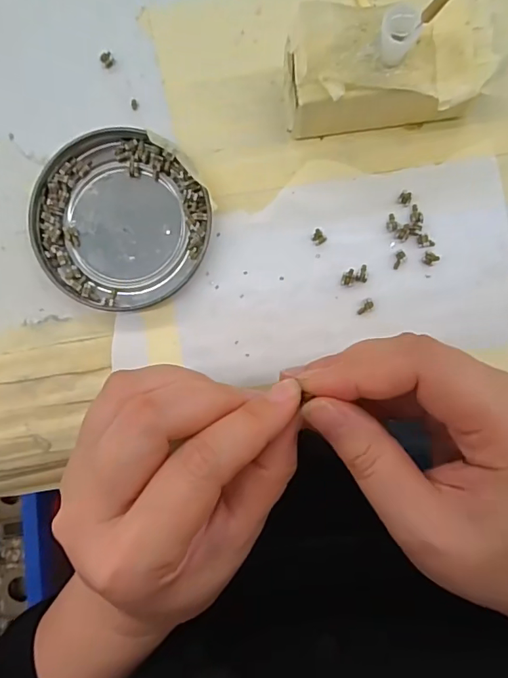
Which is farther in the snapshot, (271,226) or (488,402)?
(271,226)

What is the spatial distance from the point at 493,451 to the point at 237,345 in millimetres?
118

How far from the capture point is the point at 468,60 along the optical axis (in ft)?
0.639

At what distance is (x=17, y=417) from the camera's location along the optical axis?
22.7cm

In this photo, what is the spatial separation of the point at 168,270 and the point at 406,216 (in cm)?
11.2

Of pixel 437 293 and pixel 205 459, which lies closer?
pixel 205 459

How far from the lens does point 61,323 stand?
234 millimetres

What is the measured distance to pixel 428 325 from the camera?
223 millimetres

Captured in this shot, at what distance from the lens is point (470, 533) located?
156mm

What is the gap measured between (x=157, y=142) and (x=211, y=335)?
0.089m

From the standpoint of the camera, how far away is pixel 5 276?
0.774 ft

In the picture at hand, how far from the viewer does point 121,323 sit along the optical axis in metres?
0.231

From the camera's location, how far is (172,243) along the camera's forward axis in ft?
0.759

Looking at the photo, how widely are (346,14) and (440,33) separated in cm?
3.7

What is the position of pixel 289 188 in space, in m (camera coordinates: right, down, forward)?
(0.016, -0.069, 0.228)

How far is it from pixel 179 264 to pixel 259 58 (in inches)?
4.03

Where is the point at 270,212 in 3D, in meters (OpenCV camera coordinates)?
(0.008, -0.058, 0.229)

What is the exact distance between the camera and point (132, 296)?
0.760 ft

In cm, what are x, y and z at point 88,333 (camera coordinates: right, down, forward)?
(-7.7, -0.2, 23.1)

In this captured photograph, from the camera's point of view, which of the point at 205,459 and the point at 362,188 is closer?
the point at 205,459

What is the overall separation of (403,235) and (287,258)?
0.176ft
